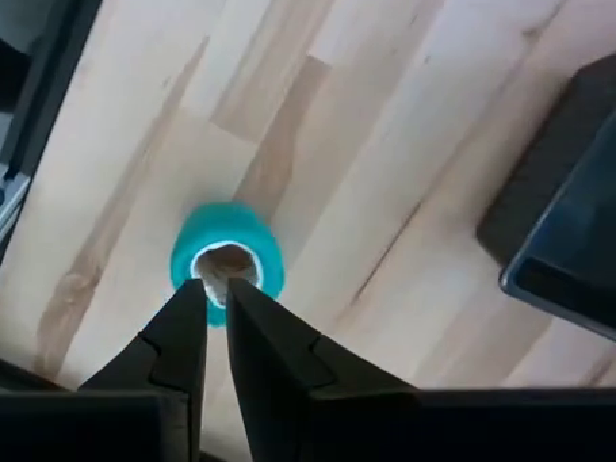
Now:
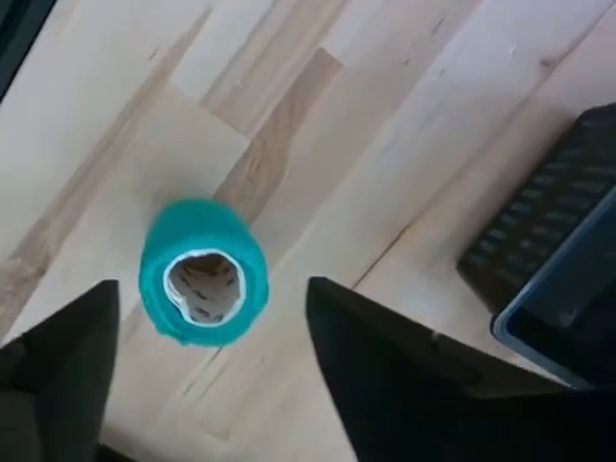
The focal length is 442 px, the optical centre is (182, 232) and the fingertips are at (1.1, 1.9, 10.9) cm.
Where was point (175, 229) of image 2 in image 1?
[196, 230]
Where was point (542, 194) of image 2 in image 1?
[542, 156]
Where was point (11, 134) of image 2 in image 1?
[58, 169]
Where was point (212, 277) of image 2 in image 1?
[241, 271]
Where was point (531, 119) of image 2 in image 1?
[527, 87]
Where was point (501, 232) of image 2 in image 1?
[510, 197]
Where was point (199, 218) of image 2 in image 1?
[217, 218]
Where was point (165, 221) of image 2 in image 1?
[192, 225]
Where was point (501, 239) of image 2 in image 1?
[510, 203]
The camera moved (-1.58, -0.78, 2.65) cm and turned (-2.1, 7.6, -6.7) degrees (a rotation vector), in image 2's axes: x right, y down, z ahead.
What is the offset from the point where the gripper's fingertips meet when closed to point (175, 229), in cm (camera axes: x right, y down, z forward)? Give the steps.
In image 1: (196, 230)
Lens distortion: small
Without the rotation = (196, 230) rotated by (2.1, -7.6, 6.7) degrees = (138, 212)
Parallax in x = 138 - 175 = -37 px
Pixels from centre = 138 - 182 = -44 px
Depth = (focal length × move right - pixels from centre × move ahead) / parallax = (442 × (-1.58) - (-44) × 2.65) / (-37) = (-698.36 - (-116.6)) / (-37) = -581.76 / (-37) = 15.7 cm
Right of the camera = (x - centre x) × depth / focal length = (175 - 182) × 15.7 / 442 = -0.2 cm
Down from the camera = (y - centre y) × depth / focal length = (229 - 232) × 15.7 / 442 = -0.1 cm
From the fingertips = (right, down, depth) - fingertips = (-0.2, -0.1, 15.7) - (1.1, 1.9, 10.9) = (-1.3, -2.0, 4.8) cm
Would closing now pinch that exact spot? no
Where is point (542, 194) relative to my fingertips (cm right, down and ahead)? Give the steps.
In image 1: (542, 156)
Lens distortion: small
Without the rotation = (542, 156) rotated by (2.1, -7.6, 6.7) degrees = (462, 183)
Parallax in x = 462 - 542 = -80 px
Pixels from centre = 462 - 182 = 280 px
Depth = (focal length × move right - pixels from centre × move ahead) / parallax = (442 × (-1.58) - 280 × 2.65) / (-80) = (-698.36 - 742) / (-80) = -1440.36 / (-80) = 18.0 cm
Right of the camera ≈ 14.9 cm
Down from the camera ≈ -1.6 cm
From the fingertips = (right, down, depth) - fingertips = (14.9, -1.6, 18.0) - (1.1, 1.9, 10.9) = (13.8, -3.5, 7.1) cm
Would closing now pinch that exact spot? no
